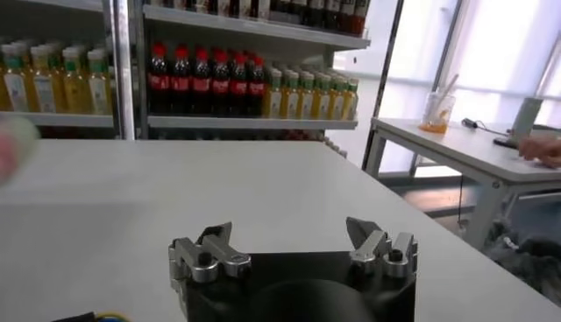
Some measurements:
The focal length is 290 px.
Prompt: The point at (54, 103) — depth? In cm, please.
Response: Close to 91.8 cm.

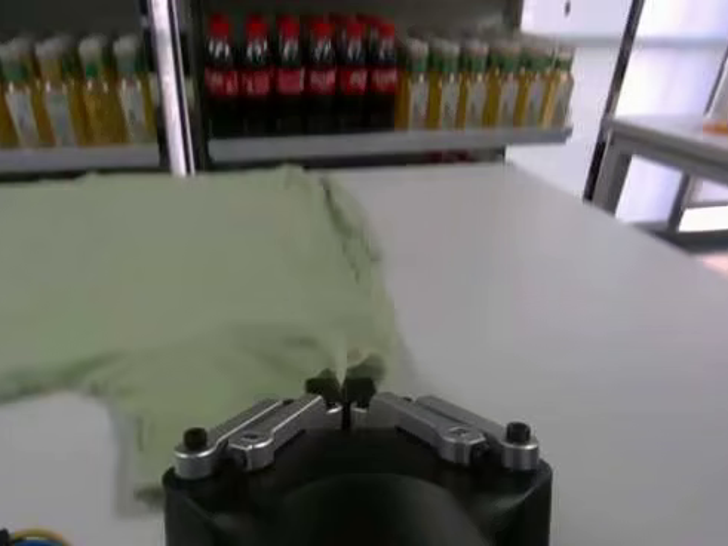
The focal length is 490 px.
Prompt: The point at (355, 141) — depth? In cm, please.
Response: Close to 100.3 cm.

